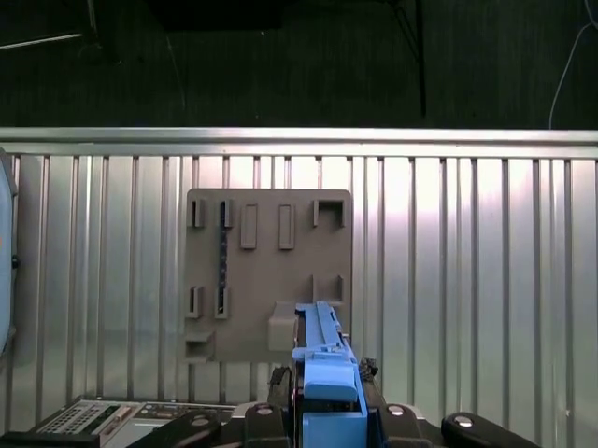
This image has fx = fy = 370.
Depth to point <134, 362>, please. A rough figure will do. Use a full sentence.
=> Point <134, 362> sits 468 mm from the camera.
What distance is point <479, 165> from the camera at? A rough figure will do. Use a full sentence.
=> Point <479, 165> sits 467 mm from the camera.
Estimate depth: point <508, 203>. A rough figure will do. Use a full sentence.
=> Judging by eye, point <508, 203> is 466 mm from the camera.
